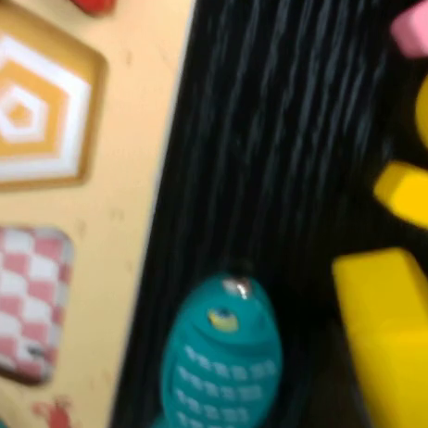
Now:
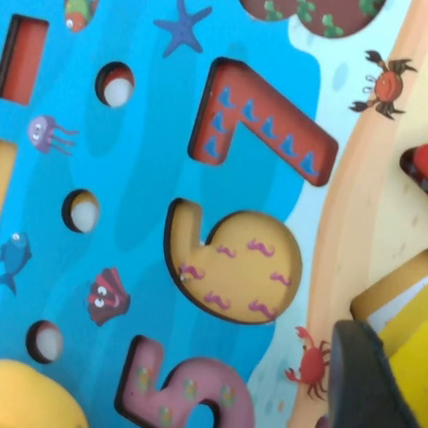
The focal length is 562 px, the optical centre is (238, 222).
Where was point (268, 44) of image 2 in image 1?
out of view
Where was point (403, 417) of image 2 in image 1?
on the gripper
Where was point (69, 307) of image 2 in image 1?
out of view
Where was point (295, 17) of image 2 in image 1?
out of view
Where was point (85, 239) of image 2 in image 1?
out of view
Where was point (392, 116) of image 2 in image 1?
out of view
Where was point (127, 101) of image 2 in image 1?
out of view
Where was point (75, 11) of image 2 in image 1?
out of view
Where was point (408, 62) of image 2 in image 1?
out of view
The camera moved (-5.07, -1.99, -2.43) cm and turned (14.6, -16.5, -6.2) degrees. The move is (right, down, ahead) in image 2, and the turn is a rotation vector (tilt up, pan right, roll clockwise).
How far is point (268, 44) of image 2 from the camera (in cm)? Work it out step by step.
In image 1: out of view, so can't triangulate
Depth: about 12.8 cm
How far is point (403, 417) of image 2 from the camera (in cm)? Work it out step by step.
In image 1: it moves with the camera, so can't triangulate
Depth: about 8.0 cm
